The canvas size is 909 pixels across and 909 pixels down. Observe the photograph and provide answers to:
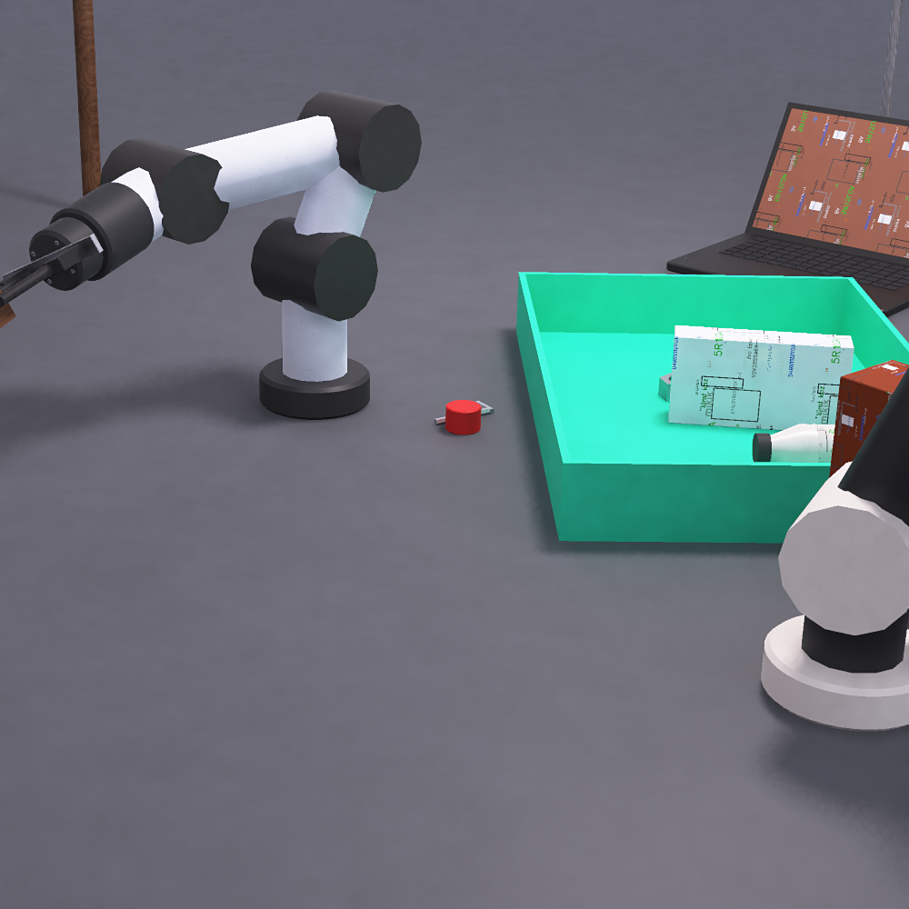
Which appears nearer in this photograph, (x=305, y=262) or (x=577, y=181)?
(x=305, y=262)

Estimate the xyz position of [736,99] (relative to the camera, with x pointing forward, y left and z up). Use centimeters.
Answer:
(359.2, -56.7, 71.3)

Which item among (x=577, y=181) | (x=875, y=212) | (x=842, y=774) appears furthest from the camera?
(x=577, y=181)

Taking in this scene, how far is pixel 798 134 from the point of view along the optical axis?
2.555 metres

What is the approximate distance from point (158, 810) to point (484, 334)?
1.054 meters

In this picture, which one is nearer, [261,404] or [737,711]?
[737,711]

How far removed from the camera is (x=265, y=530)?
1.598 m

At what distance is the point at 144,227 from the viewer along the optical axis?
1707mm

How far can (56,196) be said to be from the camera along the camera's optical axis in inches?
106.68

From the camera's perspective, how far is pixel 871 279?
235.4cm

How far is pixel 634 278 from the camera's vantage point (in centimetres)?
212.1

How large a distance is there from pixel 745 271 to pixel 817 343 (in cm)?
57.2

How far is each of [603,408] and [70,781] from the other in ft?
2.797

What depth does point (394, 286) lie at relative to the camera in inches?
91.06

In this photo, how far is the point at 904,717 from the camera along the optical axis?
1297 mm

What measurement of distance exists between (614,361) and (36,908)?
1129 mm

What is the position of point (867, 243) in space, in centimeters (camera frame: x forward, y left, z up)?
(246.3, -56.9, 29.1)
